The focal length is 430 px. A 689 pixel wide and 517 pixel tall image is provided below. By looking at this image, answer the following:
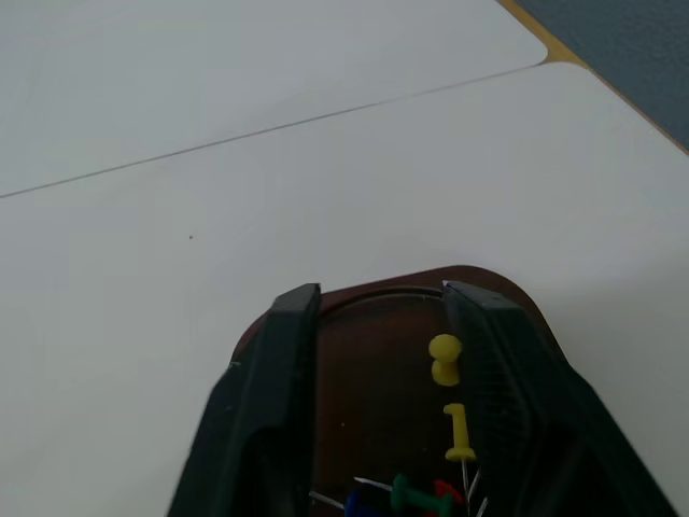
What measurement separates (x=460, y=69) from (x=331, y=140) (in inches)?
3.29

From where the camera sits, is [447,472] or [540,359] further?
[447,472]

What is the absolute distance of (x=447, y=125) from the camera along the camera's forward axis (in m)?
0.195

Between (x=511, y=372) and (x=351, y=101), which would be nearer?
(x=511, y=372)

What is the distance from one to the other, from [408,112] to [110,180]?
0.144m

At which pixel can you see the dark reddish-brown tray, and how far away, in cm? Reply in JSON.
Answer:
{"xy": [376, 308], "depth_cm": 12.4}

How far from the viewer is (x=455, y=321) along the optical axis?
9.1 cm

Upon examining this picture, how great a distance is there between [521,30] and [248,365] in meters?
0.253

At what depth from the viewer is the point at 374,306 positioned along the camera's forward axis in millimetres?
125

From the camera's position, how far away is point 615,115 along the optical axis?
0.622 ft

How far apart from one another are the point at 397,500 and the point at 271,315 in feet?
0.190

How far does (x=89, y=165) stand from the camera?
0.203 m

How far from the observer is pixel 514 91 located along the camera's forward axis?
8.08 inches

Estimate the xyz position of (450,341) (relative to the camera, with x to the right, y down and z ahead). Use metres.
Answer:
(0.025, 0.019, 0.096)

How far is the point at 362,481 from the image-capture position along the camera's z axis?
101 millimetres

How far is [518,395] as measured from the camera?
0.061 metres

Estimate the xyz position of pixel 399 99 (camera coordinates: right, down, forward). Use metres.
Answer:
(0.030, -0.078, 0.209)

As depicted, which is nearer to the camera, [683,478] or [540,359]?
[540,359]
